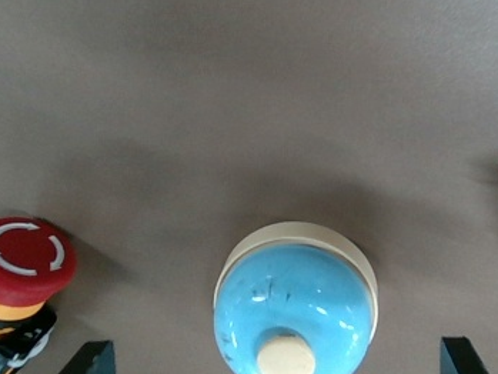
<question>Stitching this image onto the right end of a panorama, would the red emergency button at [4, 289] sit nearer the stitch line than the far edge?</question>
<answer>Yes</answer>
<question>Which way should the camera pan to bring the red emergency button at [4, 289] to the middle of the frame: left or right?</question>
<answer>Left</answer>
